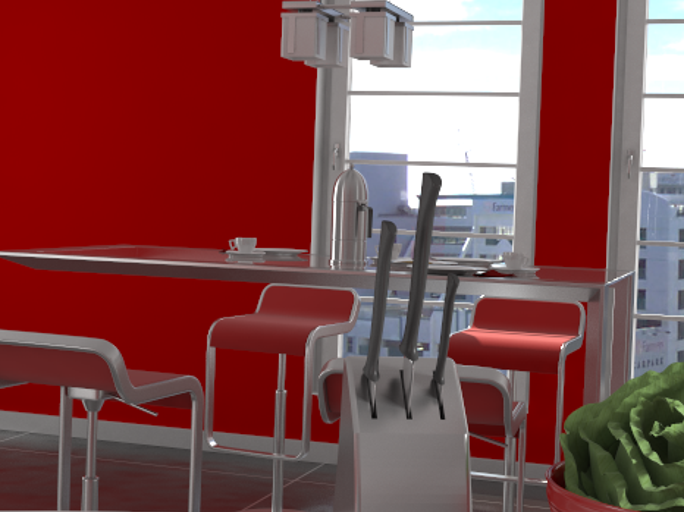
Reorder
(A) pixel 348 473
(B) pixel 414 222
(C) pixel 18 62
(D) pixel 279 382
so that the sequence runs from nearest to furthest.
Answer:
(A) pixel 348 473
(D) pixel 279 382
(B) pixel 414 222
(C) pixel 18 62

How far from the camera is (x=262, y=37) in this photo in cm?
586

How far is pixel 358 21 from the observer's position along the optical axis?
356 centimetres

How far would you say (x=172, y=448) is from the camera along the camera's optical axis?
6.03 m

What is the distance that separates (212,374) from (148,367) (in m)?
1.56

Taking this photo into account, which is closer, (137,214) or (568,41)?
(568,41)

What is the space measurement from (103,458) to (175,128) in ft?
5.03

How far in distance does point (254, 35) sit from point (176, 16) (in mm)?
399

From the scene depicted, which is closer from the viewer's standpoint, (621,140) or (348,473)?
(348,473)

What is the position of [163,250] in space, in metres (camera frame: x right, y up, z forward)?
(-0.56, 0.02, 4.11)

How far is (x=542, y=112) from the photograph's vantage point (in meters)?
5.48

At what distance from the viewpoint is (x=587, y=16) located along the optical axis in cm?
541

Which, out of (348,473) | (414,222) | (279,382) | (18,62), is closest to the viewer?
(348,473)

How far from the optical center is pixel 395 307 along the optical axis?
584 centimetres

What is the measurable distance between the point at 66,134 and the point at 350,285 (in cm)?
315

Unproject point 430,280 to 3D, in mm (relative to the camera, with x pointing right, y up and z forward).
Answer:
(223, -62, 3279)

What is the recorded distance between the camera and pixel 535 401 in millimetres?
5536

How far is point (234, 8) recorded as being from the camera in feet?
19.3

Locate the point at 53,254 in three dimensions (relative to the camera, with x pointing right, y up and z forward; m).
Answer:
(-0.80, 0.00, 3.60)

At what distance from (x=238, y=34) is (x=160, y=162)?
696mm

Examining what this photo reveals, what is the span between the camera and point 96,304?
20.2ft

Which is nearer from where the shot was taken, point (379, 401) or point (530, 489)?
point (379, 401)

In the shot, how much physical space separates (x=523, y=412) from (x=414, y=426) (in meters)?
1.96
